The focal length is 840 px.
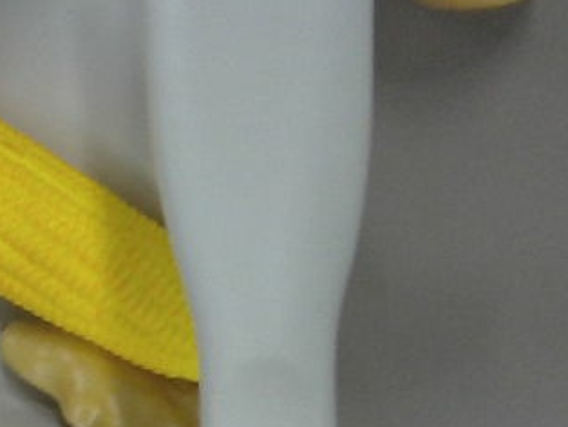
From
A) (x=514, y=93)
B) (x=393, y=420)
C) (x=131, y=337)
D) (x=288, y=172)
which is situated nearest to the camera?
(x=288, y=172)

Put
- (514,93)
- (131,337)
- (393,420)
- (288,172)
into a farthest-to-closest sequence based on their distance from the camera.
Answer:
(393,420)
(514,93)
(131,337)
(288,172)

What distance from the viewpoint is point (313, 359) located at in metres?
0.126

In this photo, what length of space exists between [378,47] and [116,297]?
0.400ft

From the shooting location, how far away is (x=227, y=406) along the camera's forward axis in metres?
0.125

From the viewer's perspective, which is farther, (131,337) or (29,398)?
(29,398)

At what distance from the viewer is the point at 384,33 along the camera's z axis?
290 millimetres

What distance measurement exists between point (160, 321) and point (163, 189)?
139 millimetres

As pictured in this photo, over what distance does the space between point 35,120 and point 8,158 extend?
1.68 inches

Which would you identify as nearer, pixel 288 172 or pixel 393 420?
pixel 288 172

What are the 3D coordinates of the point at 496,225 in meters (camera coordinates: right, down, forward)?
(0.073, 0.004, 0.299)

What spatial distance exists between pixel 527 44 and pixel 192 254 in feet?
0.646

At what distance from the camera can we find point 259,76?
0.125 metres

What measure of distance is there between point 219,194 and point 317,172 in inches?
0.59

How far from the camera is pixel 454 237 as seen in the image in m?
0.300

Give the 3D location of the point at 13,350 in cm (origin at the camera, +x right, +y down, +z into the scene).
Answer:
(-9.6, 4.9, 28.8)

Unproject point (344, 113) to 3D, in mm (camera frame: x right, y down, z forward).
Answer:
(9, -15, 128)

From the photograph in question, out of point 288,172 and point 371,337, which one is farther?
point 371,337

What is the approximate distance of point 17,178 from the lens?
0.257 meters

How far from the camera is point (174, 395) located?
0.904 ft

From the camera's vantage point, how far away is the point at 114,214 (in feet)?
0.872

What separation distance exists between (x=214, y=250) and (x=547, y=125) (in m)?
0.197

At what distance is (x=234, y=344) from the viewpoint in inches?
4.92
